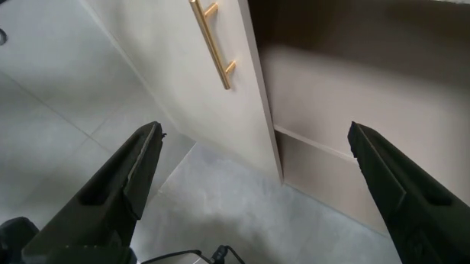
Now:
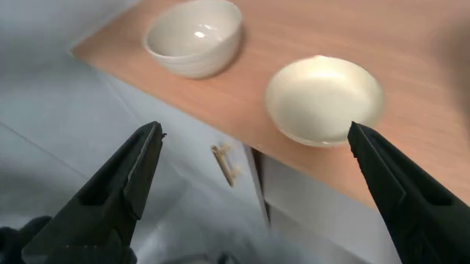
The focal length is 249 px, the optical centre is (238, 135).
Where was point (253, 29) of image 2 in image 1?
out of view
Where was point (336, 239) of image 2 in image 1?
hidden
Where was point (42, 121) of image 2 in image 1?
out of view
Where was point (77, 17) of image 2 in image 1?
out of view
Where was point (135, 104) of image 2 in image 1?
[109, 13]
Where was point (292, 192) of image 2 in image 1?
[308, 116]
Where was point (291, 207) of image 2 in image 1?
[307, 133]
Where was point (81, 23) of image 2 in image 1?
out of view
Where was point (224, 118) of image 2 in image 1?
out of view
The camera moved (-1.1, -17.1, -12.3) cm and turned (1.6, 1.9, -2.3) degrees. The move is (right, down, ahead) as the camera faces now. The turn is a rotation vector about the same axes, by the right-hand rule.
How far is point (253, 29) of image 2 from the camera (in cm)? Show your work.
Same point in image 1: out of view, so can't triangulate
Depth ≈ 47.9 cm
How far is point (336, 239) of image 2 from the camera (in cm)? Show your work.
Same point in image 1: hidden, so can't triangulate
Depth ≈ 57.4 cm
